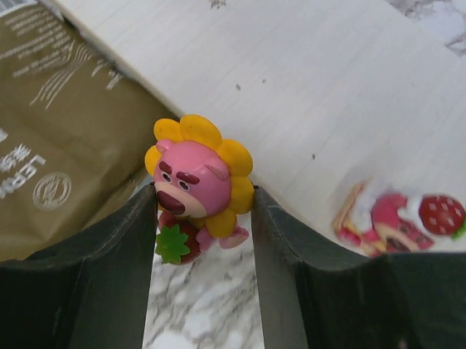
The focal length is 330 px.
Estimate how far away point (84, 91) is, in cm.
25.5
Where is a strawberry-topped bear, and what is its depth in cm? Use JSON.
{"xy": [199, 170], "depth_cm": 12.8}
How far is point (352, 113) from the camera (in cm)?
24.5
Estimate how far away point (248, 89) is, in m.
0.242
